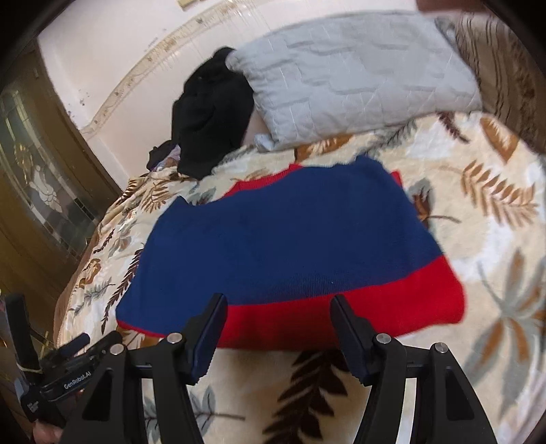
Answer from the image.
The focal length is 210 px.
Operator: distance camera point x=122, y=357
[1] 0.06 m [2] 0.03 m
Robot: 1
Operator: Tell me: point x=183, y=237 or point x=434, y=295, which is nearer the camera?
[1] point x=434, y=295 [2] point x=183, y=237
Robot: 1
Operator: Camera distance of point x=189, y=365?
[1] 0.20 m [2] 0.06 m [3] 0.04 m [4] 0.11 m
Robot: 2
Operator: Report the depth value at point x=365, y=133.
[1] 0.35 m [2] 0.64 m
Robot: 1
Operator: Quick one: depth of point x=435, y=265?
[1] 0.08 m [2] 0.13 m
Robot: 2
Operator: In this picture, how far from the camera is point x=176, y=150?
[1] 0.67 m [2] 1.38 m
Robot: 1
